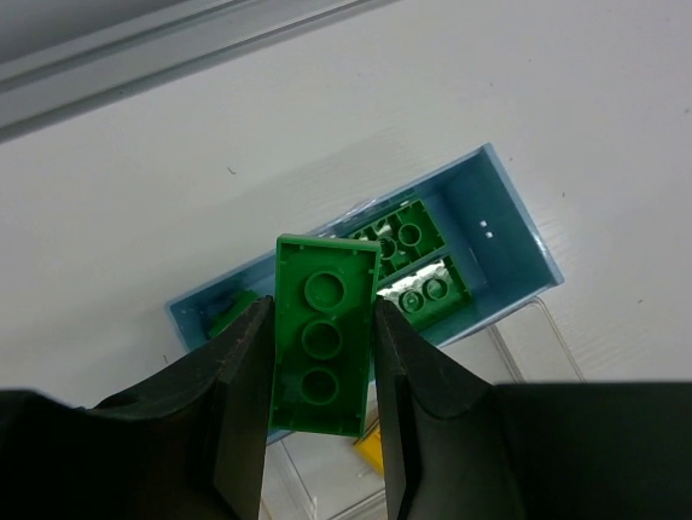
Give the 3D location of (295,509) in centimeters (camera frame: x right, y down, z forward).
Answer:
(-2.9, 14.2, 27.1)

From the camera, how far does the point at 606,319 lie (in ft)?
0.971

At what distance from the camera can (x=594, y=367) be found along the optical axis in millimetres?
292

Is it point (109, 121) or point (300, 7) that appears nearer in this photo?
point (109, 121)

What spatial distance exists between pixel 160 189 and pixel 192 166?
2.4 centimetres

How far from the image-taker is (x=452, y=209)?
286mm

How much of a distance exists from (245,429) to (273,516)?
20.1 cm

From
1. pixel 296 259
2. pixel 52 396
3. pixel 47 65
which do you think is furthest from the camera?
pixel 47 65

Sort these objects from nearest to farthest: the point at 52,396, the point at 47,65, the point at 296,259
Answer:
1. the point at 296,259
2. the point at 52,396
3. the point at 47,65

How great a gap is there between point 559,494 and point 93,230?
0.297 metres

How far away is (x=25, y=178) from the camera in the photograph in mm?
277

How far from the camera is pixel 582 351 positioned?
0.293m

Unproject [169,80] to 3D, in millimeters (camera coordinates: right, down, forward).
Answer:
(-111, -112, 293)

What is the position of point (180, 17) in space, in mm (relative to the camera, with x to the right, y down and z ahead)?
(-108, -158, 302)

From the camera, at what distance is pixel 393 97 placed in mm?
299

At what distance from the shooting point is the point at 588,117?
30.8 centimetres

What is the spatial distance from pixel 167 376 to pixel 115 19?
1.005 ft

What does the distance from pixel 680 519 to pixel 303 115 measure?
28.9cm

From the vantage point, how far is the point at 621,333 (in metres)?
0.296

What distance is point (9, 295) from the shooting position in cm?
27.0

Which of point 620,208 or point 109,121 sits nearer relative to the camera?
point 109,121

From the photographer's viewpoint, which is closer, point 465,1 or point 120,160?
point 120,160

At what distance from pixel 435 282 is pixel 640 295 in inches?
5.45
